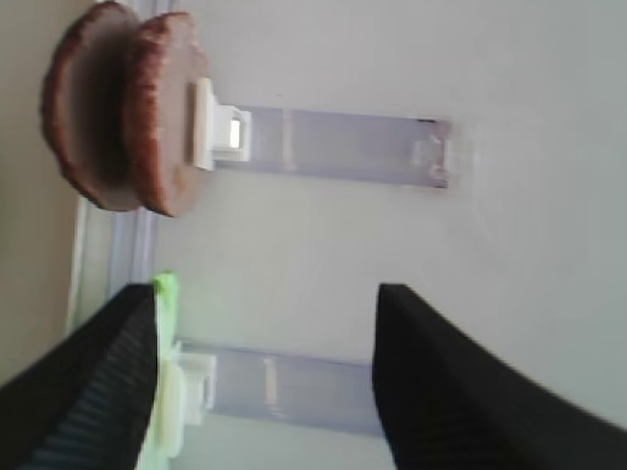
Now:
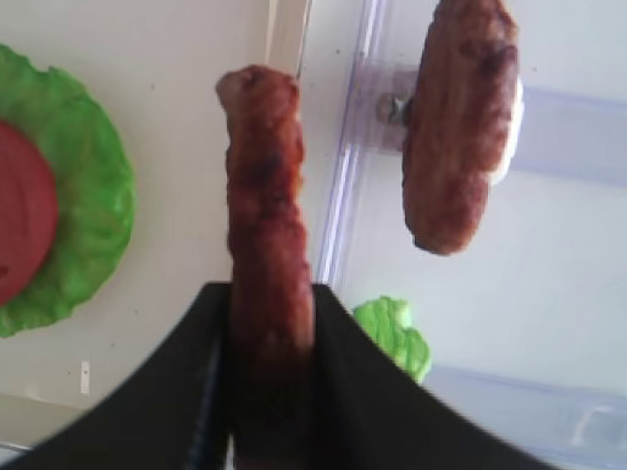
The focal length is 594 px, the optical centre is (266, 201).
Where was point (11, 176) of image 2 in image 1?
out of view
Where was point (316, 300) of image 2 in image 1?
on the gripper
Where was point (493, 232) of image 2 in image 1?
[265, 223]
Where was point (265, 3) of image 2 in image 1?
hidden
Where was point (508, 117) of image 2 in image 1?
[152, 88]
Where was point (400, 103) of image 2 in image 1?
hidden
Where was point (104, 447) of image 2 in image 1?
on the gripper
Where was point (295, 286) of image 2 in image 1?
moved
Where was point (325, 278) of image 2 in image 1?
[136, 273]
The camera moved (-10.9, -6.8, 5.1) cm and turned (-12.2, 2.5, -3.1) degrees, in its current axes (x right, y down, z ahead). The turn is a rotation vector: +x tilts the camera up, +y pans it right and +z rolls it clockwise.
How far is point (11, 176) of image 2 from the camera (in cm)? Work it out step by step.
Same point in image 1: out of view, so can't triangulate
Depth: about 23.8 cm
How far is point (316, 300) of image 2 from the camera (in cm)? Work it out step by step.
Same point in image 1: it moves with the camera, so can't triangulate
Depth: about 10.8 cm
